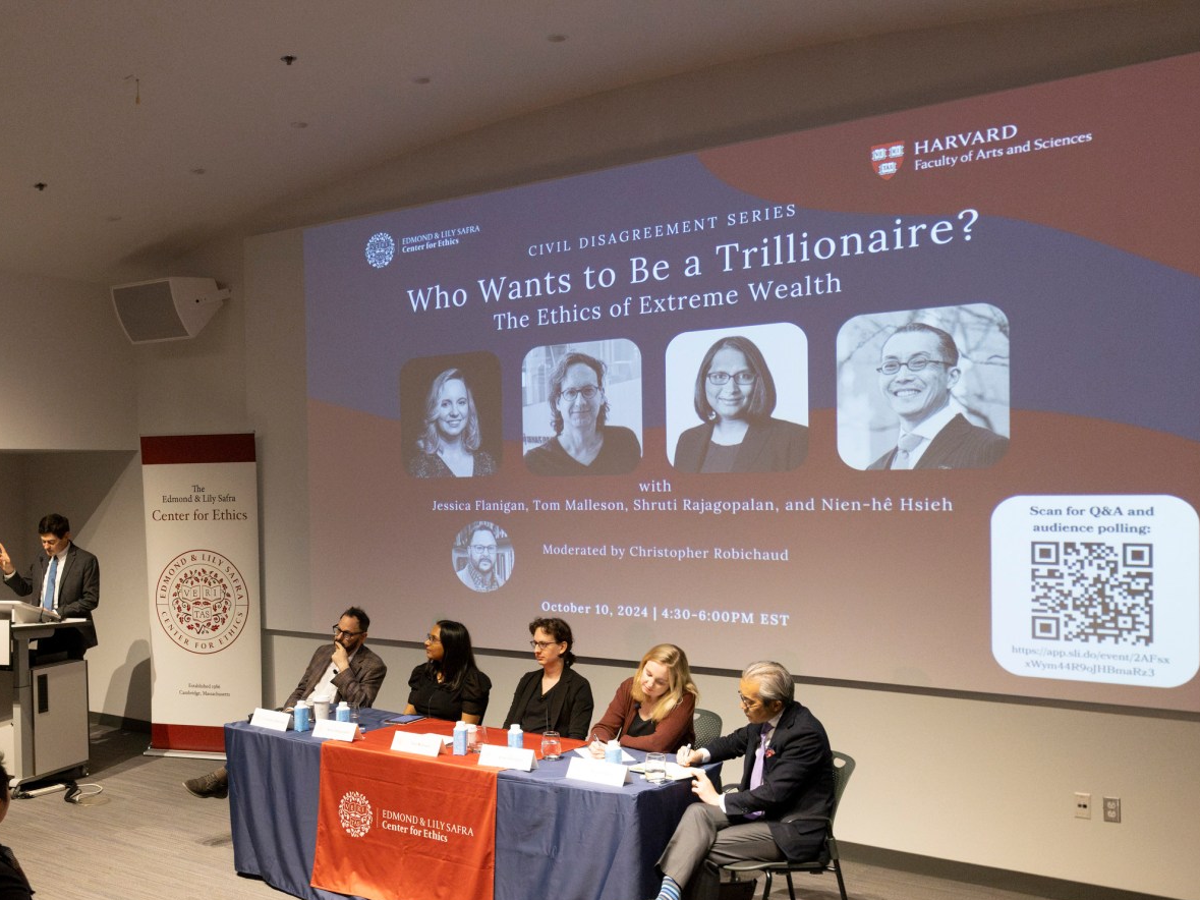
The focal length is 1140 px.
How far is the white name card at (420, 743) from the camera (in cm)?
430.5
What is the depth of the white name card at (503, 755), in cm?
407.0
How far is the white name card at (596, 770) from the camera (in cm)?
388.9
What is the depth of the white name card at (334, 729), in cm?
457.8
